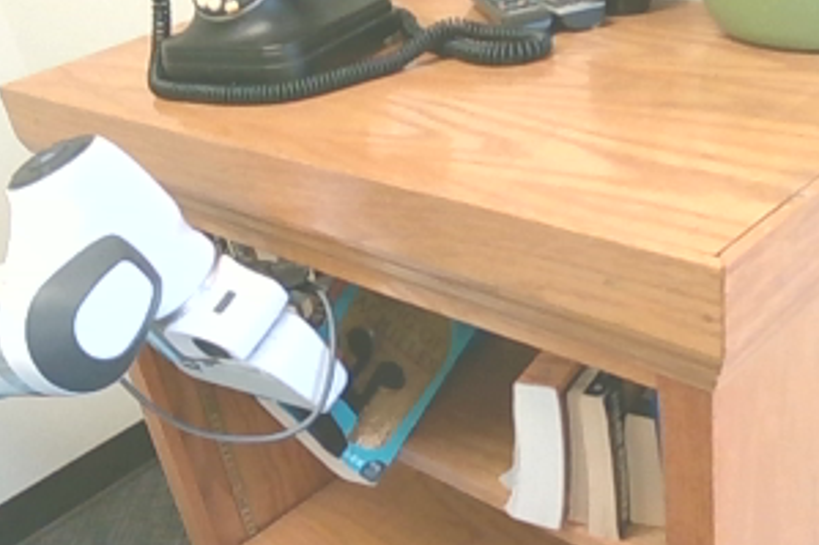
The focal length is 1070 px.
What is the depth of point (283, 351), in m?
0.78
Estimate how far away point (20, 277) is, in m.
0.69
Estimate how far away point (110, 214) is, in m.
0.72
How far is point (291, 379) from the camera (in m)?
0.79
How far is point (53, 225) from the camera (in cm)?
70.3
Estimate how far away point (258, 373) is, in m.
0.82
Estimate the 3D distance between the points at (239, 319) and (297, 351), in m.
0.05
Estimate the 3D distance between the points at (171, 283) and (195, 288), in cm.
1.9
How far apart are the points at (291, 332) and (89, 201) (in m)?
0.17
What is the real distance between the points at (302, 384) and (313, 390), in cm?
1.1
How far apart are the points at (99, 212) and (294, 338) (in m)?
0.16
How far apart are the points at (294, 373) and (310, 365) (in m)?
0.01
